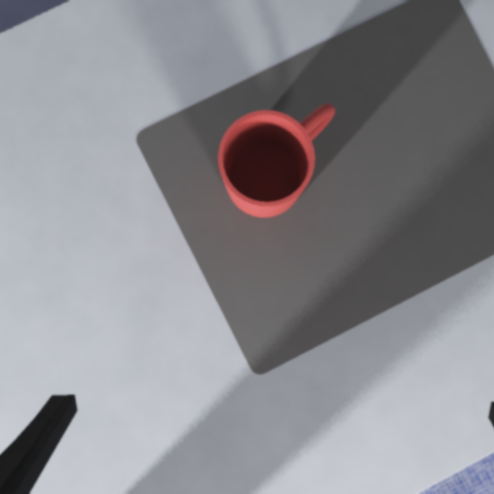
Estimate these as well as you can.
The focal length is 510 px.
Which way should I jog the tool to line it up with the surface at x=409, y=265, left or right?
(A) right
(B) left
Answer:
(A)
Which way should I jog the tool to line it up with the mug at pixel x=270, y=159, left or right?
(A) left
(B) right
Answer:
(A)
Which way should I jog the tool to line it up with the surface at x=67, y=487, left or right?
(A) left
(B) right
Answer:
(A)
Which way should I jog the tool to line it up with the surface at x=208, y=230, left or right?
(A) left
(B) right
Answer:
(A)
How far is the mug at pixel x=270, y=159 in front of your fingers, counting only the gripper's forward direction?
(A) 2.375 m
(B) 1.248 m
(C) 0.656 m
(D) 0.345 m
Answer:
(D)
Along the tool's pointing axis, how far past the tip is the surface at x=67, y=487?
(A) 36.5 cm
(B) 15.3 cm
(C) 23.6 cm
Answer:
(C)
